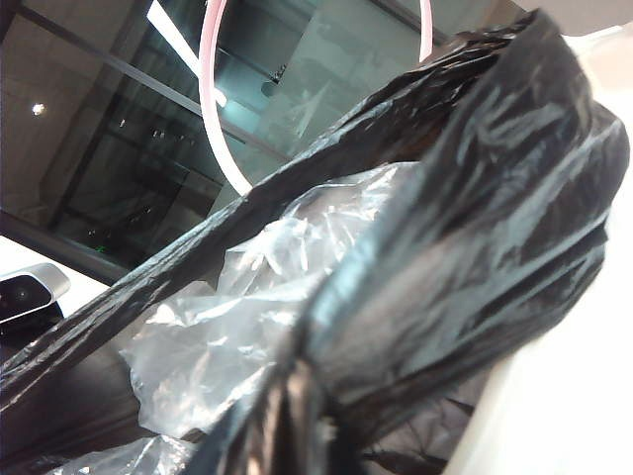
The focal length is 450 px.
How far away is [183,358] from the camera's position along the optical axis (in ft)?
0.577

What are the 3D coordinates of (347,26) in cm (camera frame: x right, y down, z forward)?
(15.5, -128.5, 276.7)

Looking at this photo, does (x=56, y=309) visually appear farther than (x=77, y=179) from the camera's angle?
No

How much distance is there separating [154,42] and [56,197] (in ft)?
4.046

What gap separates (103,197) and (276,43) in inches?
61.56

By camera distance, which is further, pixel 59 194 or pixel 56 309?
pixel 59 194

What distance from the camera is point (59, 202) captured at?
10.079ft

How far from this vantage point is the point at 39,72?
274.5 centimetres

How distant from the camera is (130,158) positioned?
3.048 metres

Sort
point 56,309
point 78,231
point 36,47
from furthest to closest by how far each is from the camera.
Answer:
point 78,231
point 36,47
point 56,309

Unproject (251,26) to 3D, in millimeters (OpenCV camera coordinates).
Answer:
(-438, -1303, 2807)

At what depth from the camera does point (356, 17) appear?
2.760m

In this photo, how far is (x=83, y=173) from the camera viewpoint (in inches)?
120.09

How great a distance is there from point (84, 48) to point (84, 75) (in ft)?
0.696

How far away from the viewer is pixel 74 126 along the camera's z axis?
9.679ft

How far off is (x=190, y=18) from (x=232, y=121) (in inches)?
29.59

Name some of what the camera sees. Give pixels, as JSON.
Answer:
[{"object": "black garbage bag", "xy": [466, 228]}]

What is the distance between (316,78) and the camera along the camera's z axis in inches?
110.67
